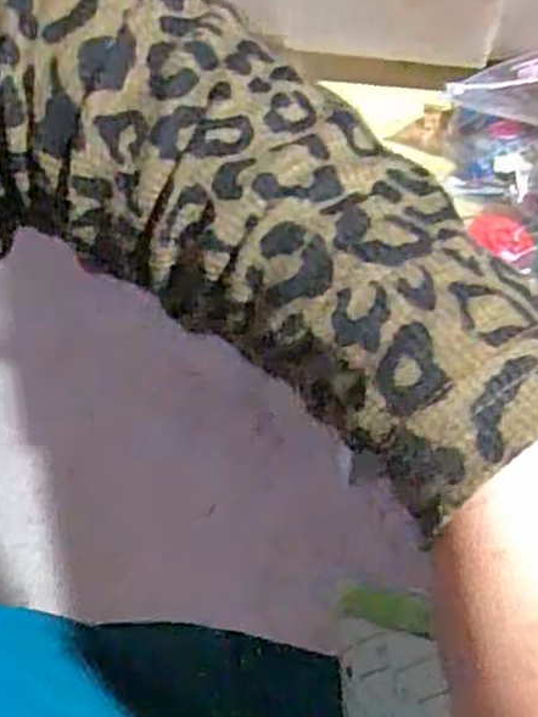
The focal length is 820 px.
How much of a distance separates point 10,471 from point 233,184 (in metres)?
1.179

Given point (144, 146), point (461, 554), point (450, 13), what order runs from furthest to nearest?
point (450, 13), point (144, 146), point (461, 554)

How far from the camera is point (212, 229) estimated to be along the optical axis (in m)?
0.198

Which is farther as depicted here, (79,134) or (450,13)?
(450,13)

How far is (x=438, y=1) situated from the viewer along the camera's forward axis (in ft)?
1.397

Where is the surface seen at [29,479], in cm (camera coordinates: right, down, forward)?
(-36.0, 18.6, 129.4)

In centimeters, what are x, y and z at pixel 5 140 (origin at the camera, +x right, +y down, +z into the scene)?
(-7.0, -5.8, 23.3)

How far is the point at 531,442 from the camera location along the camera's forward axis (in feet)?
0.493

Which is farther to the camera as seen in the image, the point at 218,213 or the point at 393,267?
the point at 218,213

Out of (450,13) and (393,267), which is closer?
(393,267)

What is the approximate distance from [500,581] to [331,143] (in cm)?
10.9

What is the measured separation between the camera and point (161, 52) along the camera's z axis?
21.4 centimetres

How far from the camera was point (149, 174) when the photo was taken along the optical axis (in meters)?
0.211

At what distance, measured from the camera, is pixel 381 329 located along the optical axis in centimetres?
16.9

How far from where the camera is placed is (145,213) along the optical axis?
216 mm

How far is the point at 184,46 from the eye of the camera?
8.37 inches

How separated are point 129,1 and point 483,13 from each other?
0.272 m

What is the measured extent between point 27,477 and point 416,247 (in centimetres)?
120.3

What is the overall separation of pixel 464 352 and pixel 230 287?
6.4 cm

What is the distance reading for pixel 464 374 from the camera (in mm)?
158

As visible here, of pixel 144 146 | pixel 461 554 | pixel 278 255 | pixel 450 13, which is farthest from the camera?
pixel 450 13

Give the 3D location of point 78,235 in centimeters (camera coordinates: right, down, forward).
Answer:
(-5.1, -3.3, 23.3)

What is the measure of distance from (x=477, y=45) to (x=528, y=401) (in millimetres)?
348
